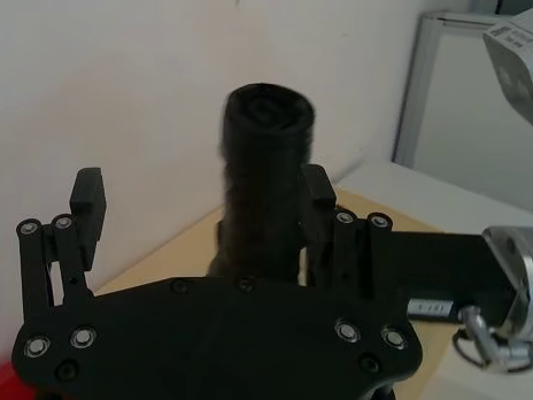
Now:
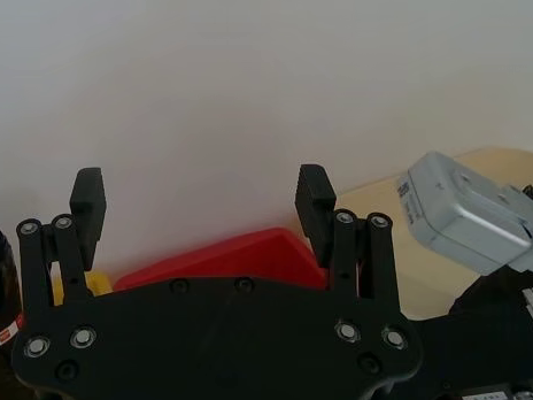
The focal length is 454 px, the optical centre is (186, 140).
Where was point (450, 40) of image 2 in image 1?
[195, 90]
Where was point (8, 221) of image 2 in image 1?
out of view
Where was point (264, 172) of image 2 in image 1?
[4, 283]
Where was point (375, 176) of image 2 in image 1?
[151, 241]
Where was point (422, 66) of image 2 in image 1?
[171, 121]
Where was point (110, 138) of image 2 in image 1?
out of view
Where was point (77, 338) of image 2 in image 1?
on the gripper
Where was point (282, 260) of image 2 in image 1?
hidden
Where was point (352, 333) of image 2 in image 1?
on the gripper
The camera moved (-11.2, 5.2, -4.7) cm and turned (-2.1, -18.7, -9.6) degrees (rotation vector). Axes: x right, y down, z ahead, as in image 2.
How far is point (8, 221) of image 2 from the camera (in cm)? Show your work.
Same point in image 1: out of view, so can't triangulate
Estimated depth: about 35.7 cm
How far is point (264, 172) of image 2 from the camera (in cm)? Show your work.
Same point in image 1: (4, 283)
Lens distortion: small
Corrected for the turn = (4, 283) rotated by (2.1, 18.7, 9.6) degrees = (144, 237)
Parallax in x = 144 - 264 = -120 px
Pixels from centre = 144 - 186 = -42 px
Depth = (focal length * move right - pixels from centre * move ahead) / parallax = (454 * (-11.2) - (-42) * (-4.7)) / (-120) = (-5084.8 - 197.4) / (-120) = -5282.2 / (-120) = 44.0 cm
